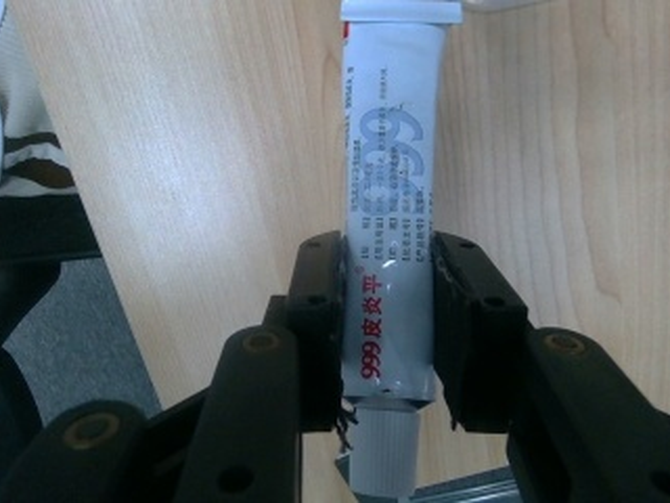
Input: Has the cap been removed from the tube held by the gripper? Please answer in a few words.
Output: No, it is still attached.
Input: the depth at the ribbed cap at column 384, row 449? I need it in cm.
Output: 9
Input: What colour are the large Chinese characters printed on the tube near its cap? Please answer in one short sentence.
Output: The large characters are red.
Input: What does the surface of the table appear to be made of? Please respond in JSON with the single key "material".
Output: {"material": "wood or wood-effect laminate"}
